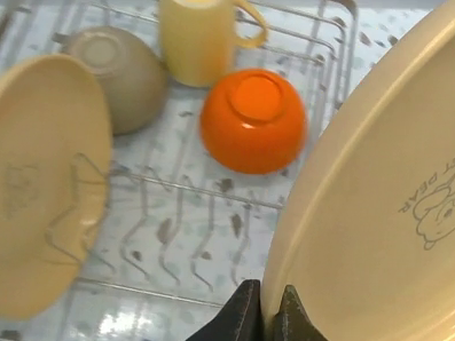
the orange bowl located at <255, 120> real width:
0.107m
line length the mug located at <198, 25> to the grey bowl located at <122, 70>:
0.082m
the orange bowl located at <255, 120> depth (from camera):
0.421m
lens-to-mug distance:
0.409m
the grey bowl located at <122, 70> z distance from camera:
0.410m
